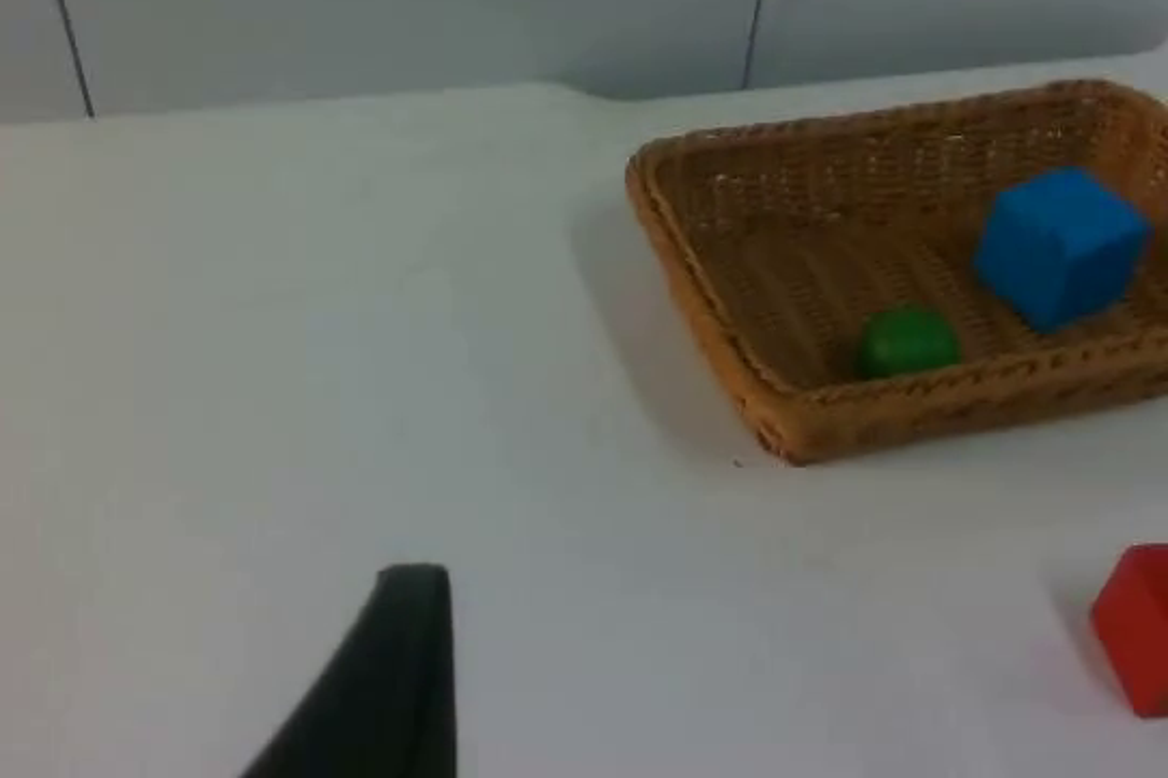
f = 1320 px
Q: If the camera pans left, will the green ball drift toward the middle of the frame?
A: No.
Q: Would someone who claims the green ball lies left of the image centre be mistaken?
A: Yes.
